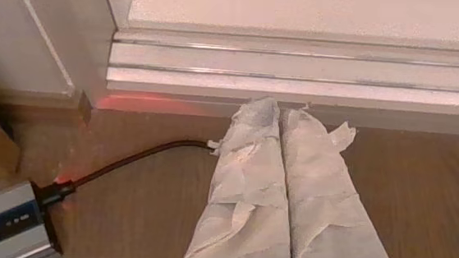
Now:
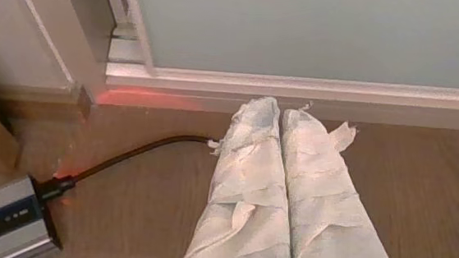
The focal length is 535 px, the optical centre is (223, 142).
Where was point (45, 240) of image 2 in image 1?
[46, 245]
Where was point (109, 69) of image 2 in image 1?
[110, 74]
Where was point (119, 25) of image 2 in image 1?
[120, 29]
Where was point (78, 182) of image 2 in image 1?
[78, 187]
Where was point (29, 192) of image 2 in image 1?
[29, 197]
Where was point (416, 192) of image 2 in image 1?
[417, 197]
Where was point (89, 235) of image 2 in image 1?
[90, 240]
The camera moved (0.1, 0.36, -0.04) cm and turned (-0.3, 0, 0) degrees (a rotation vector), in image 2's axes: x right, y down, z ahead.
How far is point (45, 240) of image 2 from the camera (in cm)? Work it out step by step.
Same point in image 1: (46, 245)
Lens distortion: small
Corrected for the turn = (46, 245) rotated by (0.3, 0, 0) degrees = (46, 242)
Parallax in y = 242 - 240 = 2 px, too small to triangulate
Estimated depth ≈ 68.0 cm
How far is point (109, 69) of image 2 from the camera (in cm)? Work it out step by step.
Same point in image 1: (110, 74)
Lens distortion: small
Corrected for the turn = (110, 74) rotated by (0.3, 0, 0) degrees = (110, 71)
Parallax in y = 71 - 69 = 2 px, too small to triangulate
Estimated depth ≈ 76.6 cm
